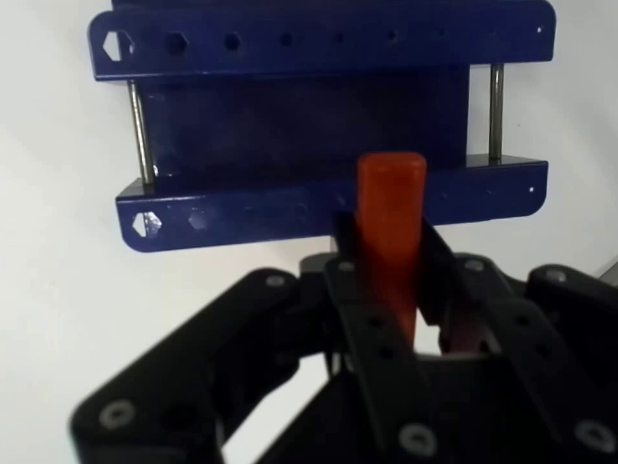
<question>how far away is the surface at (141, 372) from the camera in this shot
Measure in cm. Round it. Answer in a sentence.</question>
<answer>The z-distance from the camera to the surface at (141, 372) is 9 cm.</answer>
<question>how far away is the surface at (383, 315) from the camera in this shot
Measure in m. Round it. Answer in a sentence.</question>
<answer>The range from the camera to the surface at (383, 315) is 0.10 m.</answer>
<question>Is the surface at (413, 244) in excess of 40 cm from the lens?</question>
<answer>no</answer>
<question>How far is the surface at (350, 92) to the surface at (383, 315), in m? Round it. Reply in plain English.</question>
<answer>Straight-line distance, the surface at (350, 92) to the surface at (383, 315): 0.15 m.</answer>
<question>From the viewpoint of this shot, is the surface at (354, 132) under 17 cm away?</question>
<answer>no</answer>
